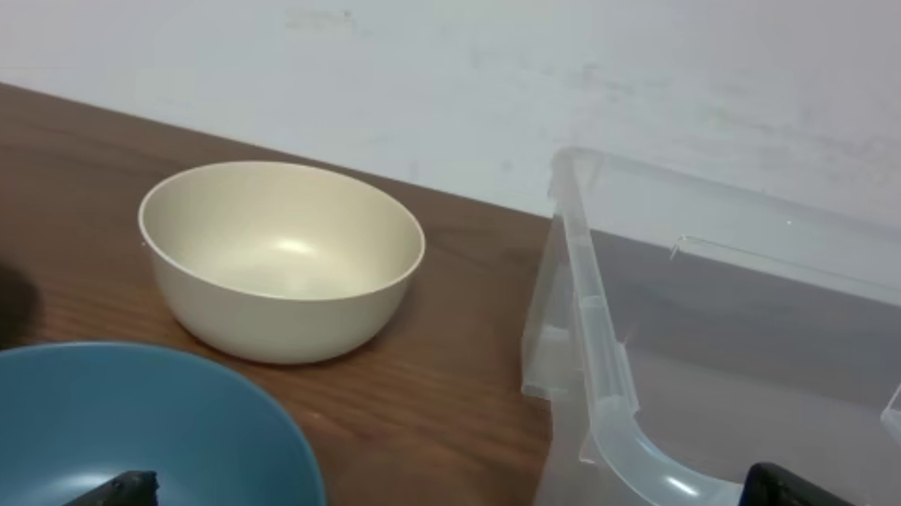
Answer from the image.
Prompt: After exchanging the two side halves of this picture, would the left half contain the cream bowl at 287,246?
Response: no

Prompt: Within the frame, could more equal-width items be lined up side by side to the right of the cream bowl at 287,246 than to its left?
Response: yes

